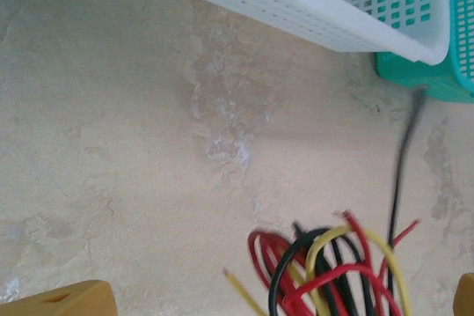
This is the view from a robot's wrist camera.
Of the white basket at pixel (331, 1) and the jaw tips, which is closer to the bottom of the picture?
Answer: the jaw tips
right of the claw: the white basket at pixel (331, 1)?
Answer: yes
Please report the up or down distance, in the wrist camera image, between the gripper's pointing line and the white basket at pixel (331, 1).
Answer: up: 7.1 cm
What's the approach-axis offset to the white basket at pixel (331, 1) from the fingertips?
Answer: 15.6 cm
